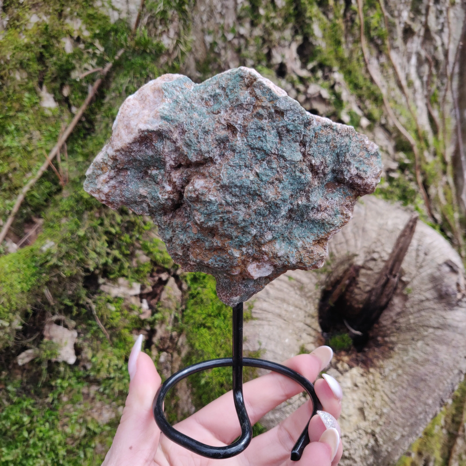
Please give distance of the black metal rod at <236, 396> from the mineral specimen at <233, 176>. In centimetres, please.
12.5
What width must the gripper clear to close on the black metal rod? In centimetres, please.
7.3
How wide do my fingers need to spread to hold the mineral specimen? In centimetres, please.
10.8
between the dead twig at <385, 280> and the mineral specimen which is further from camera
dead twig
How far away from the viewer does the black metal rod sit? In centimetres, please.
25.3
